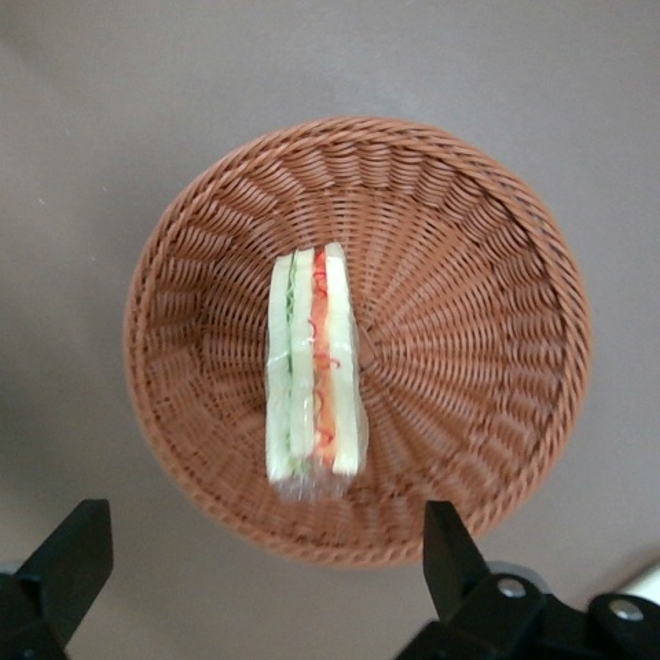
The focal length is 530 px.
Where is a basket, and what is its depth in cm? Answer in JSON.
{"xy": [468, 294], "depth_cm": 36.4}
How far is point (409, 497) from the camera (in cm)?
38.4
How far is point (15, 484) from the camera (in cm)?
43.3
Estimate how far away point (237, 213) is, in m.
0.352
